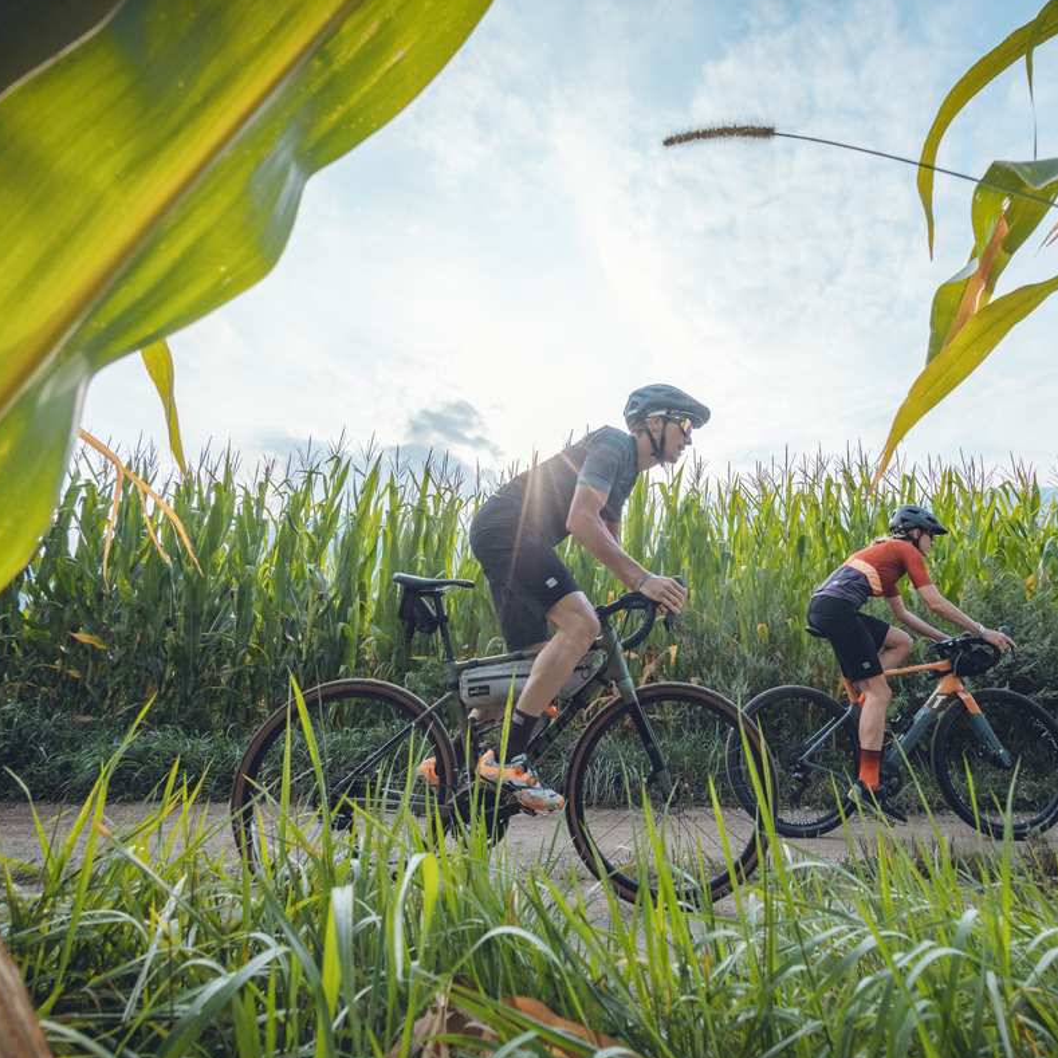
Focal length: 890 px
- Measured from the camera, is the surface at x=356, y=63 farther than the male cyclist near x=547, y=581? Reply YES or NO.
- NO
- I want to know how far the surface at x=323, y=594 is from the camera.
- 4.278 m
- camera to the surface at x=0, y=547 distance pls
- 0.971 m
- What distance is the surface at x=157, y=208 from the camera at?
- 0.961 m
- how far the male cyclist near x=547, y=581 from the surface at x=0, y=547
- 2.301 m
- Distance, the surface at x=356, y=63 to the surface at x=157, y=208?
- 0.273 m
